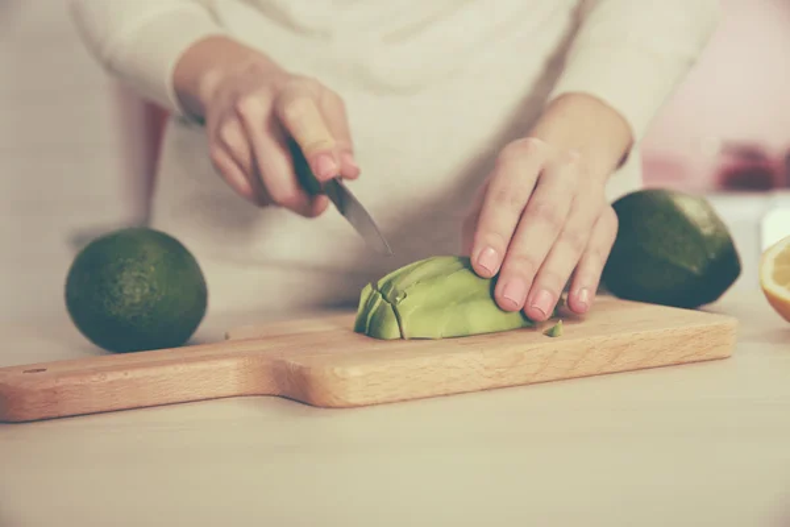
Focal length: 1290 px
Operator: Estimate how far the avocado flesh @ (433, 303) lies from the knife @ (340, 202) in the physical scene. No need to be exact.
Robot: About 14 centimeters.
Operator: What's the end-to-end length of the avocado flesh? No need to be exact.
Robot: About 11 centimeters.
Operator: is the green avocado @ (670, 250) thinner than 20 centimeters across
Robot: Yes.
